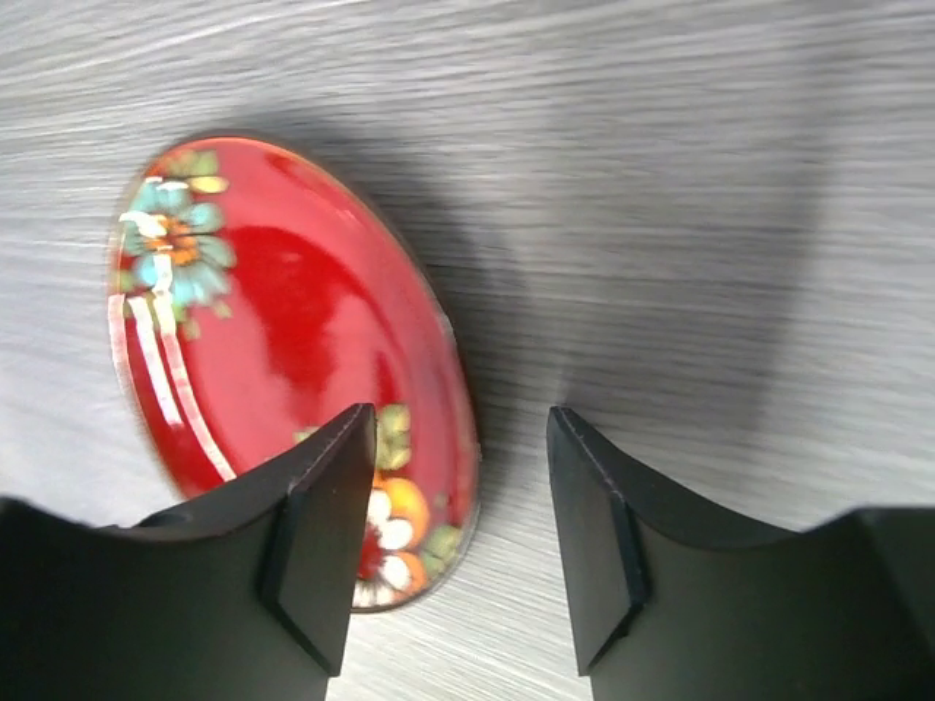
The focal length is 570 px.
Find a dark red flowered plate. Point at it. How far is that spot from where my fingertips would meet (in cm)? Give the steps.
Where the fingertips would meet: pixel (458, 419), depth ≈ 14.9 cm
Dark red flowered plate: pixel (279, 323), depth ≈ 18.0 cm
Ahead = object depth - fingertip depth = 18.0 - 14.9 = 3.1 cm
Right of the fingertips ≈ -5.7 cm
Down from the fingertips ≈ -2.6 cm
Total distance = sqrt(ahead^2 + right^2 + down^2) = sqrt(3.1^2 + (-5.7)^2 + (-2.6)^2) = 7.0 cm
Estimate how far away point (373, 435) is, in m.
0.146
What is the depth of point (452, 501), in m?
0.159
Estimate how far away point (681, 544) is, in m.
0.060
